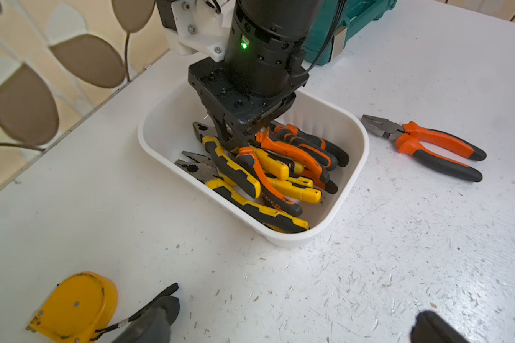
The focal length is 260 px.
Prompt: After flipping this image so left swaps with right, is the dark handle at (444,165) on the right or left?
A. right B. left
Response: B

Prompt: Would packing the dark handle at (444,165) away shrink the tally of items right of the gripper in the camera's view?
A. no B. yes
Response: B

